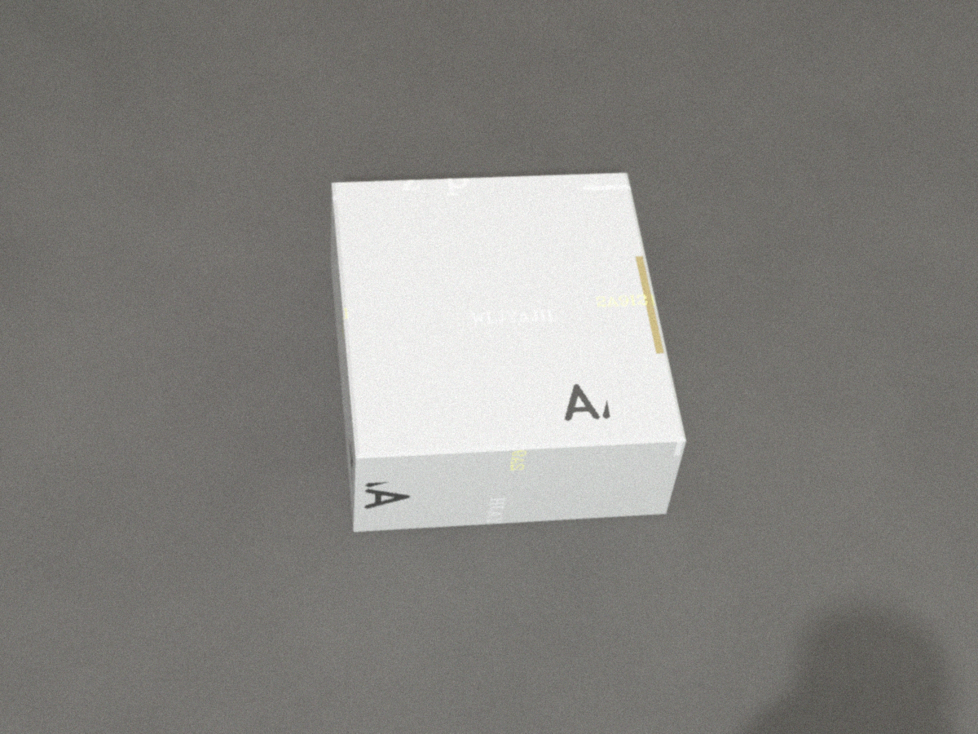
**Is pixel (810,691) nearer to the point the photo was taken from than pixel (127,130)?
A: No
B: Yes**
B

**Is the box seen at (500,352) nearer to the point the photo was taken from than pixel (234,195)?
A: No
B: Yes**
B

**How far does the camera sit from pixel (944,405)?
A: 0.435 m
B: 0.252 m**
A

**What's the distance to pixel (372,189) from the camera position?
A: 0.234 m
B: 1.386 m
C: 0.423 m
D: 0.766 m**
C

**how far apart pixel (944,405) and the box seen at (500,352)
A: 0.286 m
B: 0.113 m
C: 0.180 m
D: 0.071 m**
B

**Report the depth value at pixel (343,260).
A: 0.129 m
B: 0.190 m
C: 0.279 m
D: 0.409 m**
D

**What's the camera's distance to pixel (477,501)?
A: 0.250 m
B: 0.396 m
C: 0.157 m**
B

